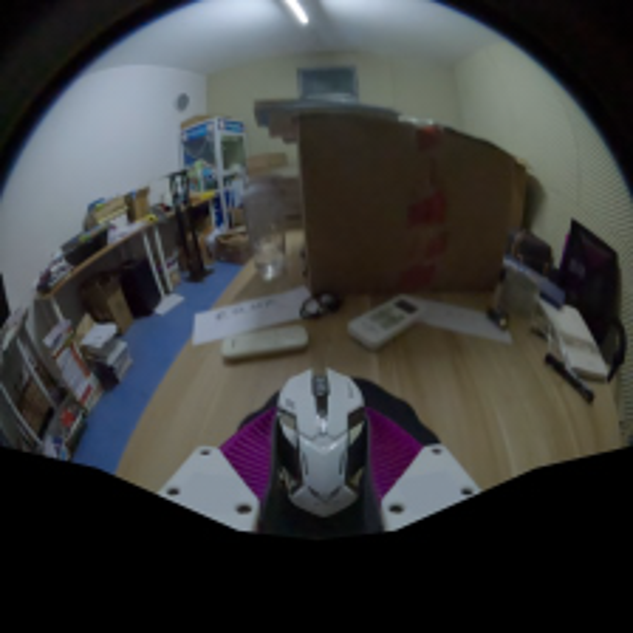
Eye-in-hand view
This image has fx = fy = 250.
(1) Where along the depth axis is the spot at pixel <346, 182>, counting from the camera?
Solution: 13.0 in.
(2) Which is at a greater distance from the camera, the spot at pixel <128, 196> or the spot at pixel <348, 190>?
Solution: The spot at pixel <128, 196>.
(3) Find the difference in distance from the camera, the spot at pixel <422, 182> versus the spot at pixel <459, 411>.
Solution: 3.6 in.
(4) Which one's further back, the spot at pixel <453, 445> or the spot at pixel <498, 176>?
Solution: The spot at pixel <498, 176>.
